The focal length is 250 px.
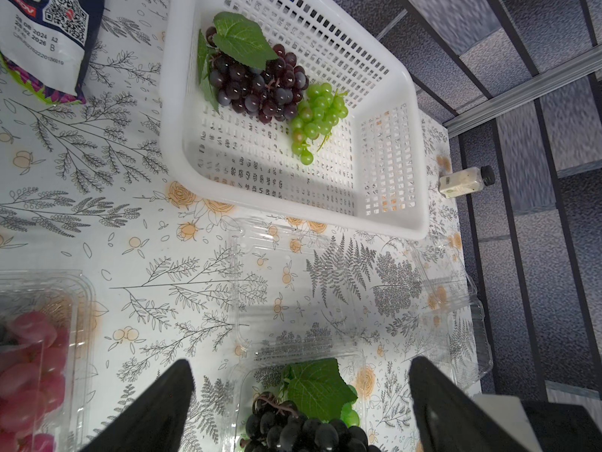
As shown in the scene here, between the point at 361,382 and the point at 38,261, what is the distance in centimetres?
39.4

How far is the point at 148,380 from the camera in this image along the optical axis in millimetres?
227

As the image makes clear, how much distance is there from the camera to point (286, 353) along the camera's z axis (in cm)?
31.3

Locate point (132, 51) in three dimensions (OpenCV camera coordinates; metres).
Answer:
(-0.178, -0.173, 0.264)

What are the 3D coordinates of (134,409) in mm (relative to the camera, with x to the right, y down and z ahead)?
(-45, 47, 68)

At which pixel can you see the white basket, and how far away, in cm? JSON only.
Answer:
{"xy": [383, 157], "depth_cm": 41.9}

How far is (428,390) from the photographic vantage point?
0.243 feet

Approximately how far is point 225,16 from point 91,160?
0.20m

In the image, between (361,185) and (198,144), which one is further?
(361,185)

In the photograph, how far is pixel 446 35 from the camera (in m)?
0.52

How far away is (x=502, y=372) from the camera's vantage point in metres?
0.62

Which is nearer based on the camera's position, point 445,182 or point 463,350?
point 463,350

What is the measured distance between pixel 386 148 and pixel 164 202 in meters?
0.34

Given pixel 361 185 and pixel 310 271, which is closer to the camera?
pixel 310 271

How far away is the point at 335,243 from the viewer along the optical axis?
39.4cm

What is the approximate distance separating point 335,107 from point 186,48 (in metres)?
0.25

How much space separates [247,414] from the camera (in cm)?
27.3

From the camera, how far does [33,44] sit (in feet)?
0.65
